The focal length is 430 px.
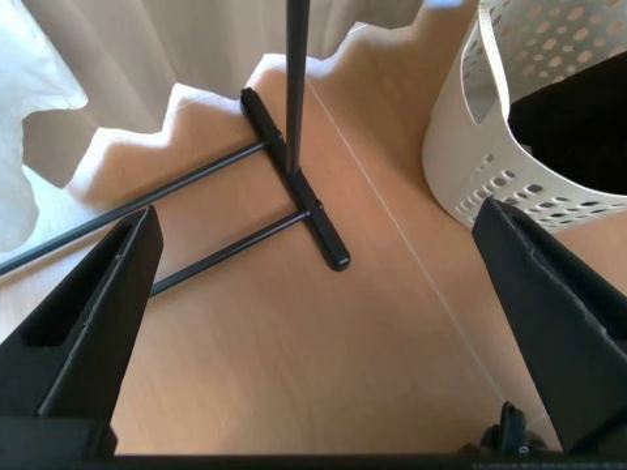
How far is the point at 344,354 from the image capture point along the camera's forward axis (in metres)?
0.753

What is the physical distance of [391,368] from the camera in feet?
2.467

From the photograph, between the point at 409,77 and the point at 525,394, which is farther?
the point at 409,77

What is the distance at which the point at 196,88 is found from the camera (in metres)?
0.833

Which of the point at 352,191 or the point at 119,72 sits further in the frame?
the point at 352,191

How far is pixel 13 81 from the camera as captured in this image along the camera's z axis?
0.455m

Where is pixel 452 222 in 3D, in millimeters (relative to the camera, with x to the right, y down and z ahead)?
(264, -24, 830)

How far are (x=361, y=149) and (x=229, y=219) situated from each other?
297 millimetres

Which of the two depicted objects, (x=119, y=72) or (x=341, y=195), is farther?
(x=341, y=195)

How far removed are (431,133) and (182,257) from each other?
0.498 metres

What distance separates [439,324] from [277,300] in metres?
0.293

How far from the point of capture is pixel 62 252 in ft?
2.530

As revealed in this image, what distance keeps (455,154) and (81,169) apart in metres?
0.690

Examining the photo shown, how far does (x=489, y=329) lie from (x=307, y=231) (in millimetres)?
370

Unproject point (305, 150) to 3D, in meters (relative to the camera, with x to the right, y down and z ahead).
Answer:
(-0.018, -0.169, 0.857)

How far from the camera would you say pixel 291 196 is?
32.37 inches

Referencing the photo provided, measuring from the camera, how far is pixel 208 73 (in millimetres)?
789

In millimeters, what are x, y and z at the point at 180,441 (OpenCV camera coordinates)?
(-220, 344, 694)

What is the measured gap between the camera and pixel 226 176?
2.732 ft

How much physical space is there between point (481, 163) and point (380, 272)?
285 millimetres

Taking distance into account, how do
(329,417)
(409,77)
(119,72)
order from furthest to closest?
(409,77) → (329,417) → (119,72)

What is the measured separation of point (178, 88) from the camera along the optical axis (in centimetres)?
87.6

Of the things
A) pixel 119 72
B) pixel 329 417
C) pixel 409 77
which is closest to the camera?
pixel 119 72
